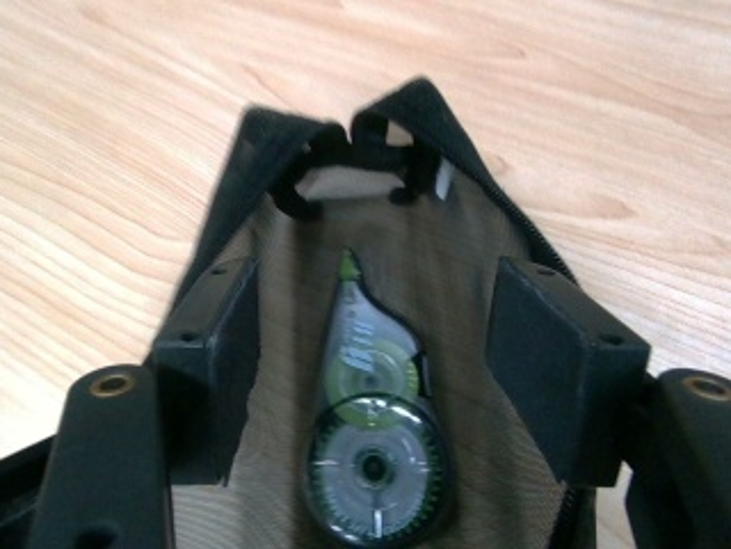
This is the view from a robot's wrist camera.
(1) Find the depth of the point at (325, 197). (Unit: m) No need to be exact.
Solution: It's about 0.21 m away.
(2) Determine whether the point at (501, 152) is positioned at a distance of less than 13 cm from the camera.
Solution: No
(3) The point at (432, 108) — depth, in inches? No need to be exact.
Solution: Somewhere near 6 in.
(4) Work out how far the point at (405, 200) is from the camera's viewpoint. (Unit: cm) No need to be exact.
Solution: That's 21 cm.
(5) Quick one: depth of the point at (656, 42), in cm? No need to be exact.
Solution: Around 24 cm.
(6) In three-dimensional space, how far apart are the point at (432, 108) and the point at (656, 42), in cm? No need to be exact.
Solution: Around 15 cm, point to point.
